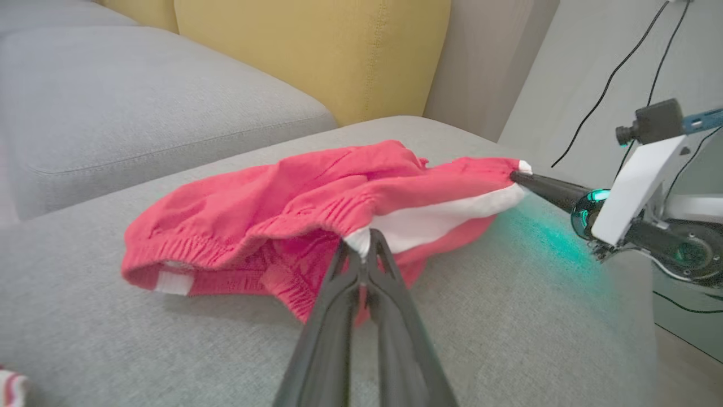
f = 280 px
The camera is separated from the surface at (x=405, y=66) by 66 cm.
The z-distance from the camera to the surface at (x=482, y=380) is 17 cm.
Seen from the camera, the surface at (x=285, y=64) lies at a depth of 75 cm.
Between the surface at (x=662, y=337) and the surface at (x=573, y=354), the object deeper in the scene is the surface at (x=662, y=337).
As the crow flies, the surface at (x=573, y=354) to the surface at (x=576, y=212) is 12 cm.
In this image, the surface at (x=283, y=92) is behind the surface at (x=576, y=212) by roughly 37 cm.
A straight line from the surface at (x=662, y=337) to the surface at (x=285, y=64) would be 89 cm long.
